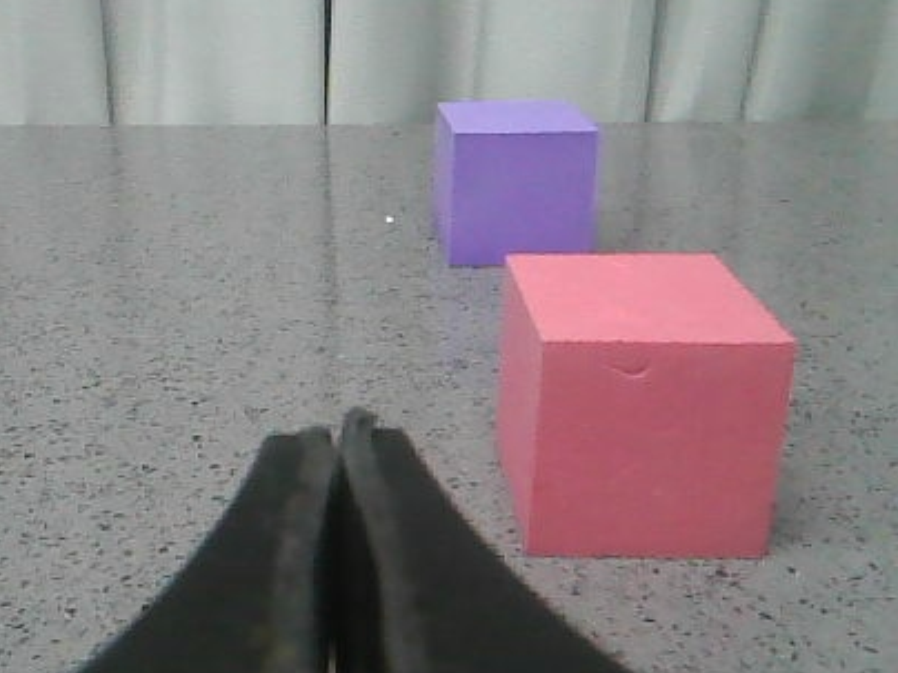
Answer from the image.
1. If both were identical tools, which would look smaller to this wrist camera, the pinkish-red cube at (645, 367) or the purple cube at (516, 161)?
the purple cube
2. A gripper starting at the camera moves straight at a fixed speed. Which of the pinkish-red cube at (645, 367) or the purple cube at (516, 161) takes more time to reach?
the purple cube
3. Where would you grab the pinkish-red cube at (645, 367), its left or right side, to pull it in toward the middle of the image?
left
4. If a banner gradually covered the image from the top down, which of the purple cube at (516, 161) or the pinkish-red cube at (645, 367) would be hidden first?
the purple cube
5. Scanning the photo from its right edge to its left, does the centre come after or before the pinkish-red cube at (645, 367)?
after
